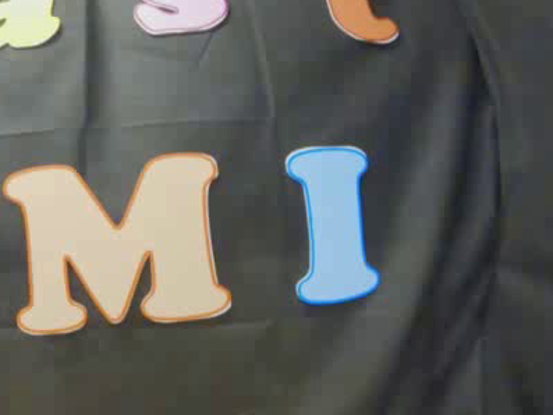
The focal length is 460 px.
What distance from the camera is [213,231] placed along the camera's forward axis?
2.527 ft

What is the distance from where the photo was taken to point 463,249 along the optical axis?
0.921 m

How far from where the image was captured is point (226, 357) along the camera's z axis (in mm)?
742

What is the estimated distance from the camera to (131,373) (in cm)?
69.1

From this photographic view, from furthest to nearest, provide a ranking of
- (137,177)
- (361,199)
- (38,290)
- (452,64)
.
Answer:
(452,64)
(361,199)
(137,177)
(38,290)

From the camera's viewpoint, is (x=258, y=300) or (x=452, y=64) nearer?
(x=258, y=300)

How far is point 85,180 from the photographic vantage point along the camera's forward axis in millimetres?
723

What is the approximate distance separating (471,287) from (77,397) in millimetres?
836

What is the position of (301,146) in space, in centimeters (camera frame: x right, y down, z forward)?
(5.1, -12.8, 84.9)

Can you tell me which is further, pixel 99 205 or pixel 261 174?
pixel 261 174

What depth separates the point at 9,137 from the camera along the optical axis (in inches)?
27.96

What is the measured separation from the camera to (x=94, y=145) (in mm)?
745

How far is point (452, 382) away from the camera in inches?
35.56

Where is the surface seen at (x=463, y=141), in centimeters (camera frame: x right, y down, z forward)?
(42.7, -17.0, 95.3)

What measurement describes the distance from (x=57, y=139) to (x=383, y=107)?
64.6 cm

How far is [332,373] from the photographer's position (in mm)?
795

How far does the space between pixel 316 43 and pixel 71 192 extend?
1.997 ft

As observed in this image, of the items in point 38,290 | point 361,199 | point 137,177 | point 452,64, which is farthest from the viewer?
point 452,64

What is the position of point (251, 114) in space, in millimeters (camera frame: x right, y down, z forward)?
(-39, -196, 836)

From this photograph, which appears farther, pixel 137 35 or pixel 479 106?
pixel 479 106

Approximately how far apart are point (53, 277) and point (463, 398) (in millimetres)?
919

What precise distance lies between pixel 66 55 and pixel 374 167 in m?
0.645

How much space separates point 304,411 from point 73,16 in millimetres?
1004
